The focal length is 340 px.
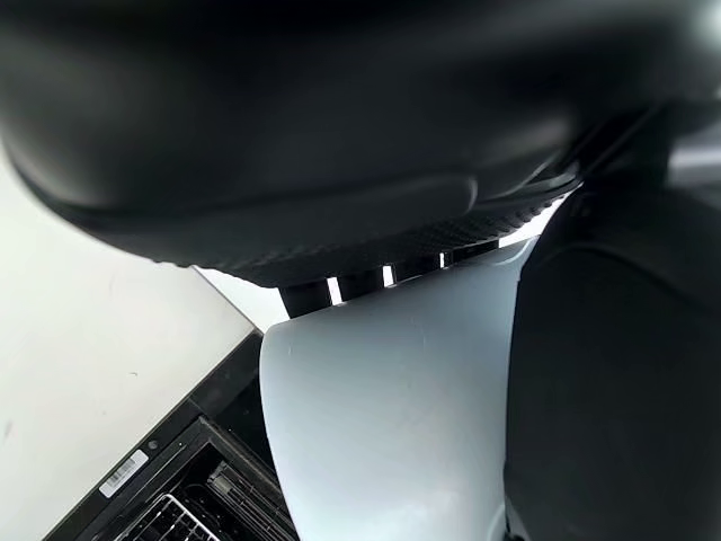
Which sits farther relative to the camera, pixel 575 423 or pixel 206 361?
pixel 206 361

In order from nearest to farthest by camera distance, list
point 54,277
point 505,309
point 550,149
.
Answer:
1. point 550,149
2. point 505,309
3. point 54,277

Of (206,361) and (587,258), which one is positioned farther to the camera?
(206,361)

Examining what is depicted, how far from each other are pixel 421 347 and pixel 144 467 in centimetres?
47.9

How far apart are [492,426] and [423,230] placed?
0.147 feet

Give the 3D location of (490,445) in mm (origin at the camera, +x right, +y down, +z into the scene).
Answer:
(24, 35, 73)

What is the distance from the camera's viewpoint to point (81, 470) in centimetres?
38.8

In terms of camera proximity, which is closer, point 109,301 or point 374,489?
point 374,489

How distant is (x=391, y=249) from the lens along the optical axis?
0.257ft

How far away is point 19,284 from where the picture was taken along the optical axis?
14.58 inches

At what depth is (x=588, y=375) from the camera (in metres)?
0.061

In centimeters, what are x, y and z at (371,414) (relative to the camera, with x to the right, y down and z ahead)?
(-0.1, 3.0, 8.0)

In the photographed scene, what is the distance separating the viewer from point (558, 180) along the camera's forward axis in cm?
6.7

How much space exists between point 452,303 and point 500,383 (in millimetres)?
21

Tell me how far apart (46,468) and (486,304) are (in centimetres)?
53.7

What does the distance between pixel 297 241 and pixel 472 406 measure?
0.052m

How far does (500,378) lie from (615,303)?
0.030 metres

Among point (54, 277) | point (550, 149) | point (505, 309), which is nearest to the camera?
point (550, 149)

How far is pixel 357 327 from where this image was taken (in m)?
0.086

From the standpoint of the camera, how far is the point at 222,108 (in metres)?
0.047

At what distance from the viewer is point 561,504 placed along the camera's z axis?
64 mm

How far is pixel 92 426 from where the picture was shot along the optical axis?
1.274 ft

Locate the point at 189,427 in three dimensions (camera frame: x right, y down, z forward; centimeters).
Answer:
(-22.6, 17.4, 41.3)
